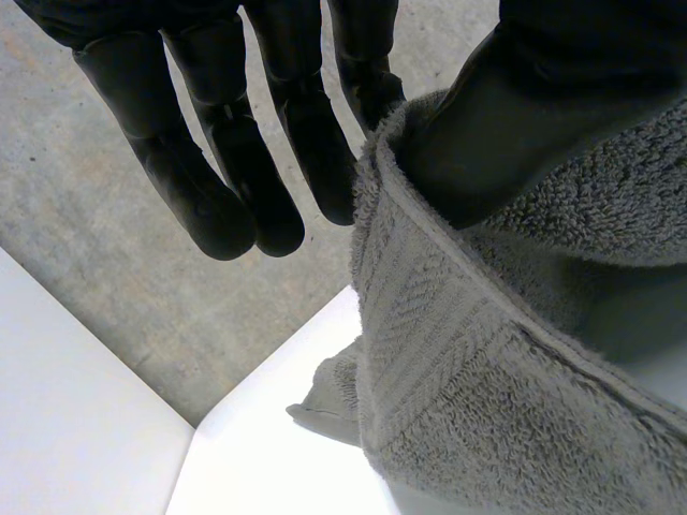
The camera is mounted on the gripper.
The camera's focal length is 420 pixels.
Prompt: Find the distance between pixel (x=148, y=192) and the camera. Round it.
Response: About 66 cm from the camera.

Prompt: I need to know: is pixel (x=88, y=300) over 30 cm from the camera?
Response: Yes.

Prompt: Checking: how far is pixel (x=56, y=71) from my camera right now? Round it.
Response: Maybe 62 cm.

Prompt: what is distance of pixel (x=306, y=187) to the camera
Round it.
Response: 70 cm or so.

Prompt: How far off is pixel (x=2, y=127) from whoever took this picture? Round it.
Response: 62 cm, roughly.

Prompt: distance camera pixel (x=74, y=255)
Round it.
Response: Maybe 65 cm.

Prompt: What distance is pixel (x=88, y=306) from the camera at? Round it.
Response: Estimated at 66 cm.

